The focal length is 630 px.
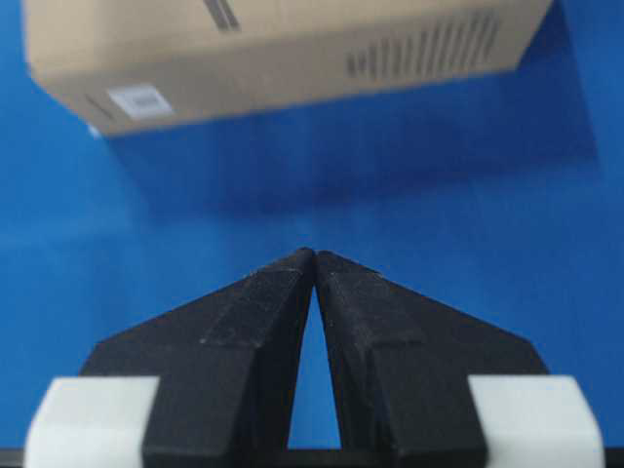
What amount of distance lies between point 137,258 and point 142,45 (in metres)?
0.103

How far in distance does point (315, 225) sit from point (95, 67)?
11.7cm

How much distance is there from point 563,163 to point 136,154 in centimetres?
20.2

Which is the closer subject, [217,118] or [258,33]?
[258,33]

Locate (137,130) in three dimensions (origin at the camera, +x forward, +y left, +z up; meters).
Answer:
(0.309, 0.083, 0.055)

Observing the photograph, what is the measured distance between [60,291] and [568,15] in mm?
276

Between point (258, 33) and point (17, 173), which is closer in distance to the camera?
point (258, 33)

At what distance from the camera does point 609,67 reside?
29.8 cm

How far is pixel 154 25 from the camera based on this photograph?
0.243 meters

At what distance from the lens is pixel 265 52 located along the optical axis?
25.3 centimetres

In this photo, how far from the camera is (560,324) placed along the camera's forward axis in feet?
0.919

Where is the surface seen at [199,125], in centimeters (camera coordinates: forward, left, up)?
(31.0, 5.3, 5.8)

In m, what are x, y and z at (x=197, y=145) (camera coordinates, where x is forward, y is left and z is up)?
(0.308, 0.054, 0.047)

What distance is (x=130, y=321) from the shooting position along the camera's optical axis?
29.6 centimetres

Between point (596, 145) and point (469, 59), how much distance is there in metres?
0.071

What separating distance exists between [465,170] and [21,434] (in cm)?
23.9

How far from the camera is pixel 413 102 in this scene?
0.995ft

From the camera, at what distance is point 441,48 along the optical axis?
27.2cm

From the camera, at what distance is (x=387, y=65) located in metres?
0.280

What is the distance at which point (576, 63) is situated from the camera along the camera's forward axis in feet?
0.984
